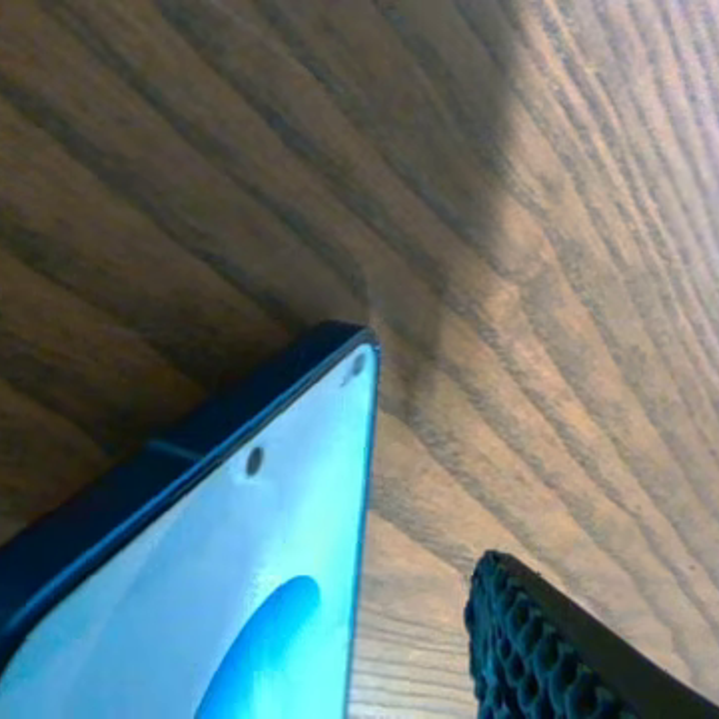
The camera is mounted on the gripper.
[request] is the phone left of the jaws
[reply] yes
